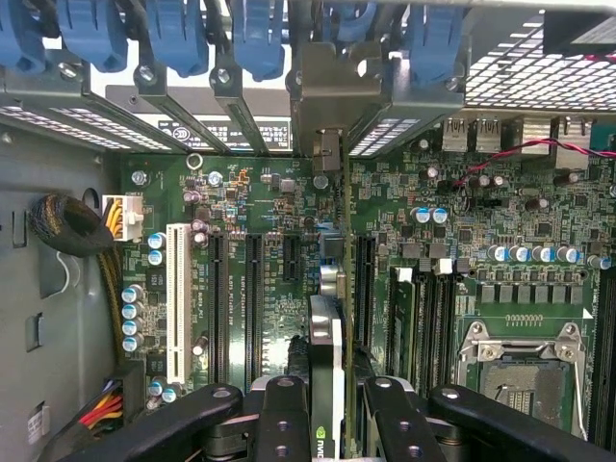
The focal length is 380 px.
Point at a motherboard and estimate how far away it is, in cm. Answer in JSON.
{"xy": [474, 274], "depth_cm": 21.7}
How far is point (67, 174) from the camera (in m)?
0.172
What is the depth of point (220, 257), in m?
0.210
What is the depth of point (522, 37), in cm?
10.4
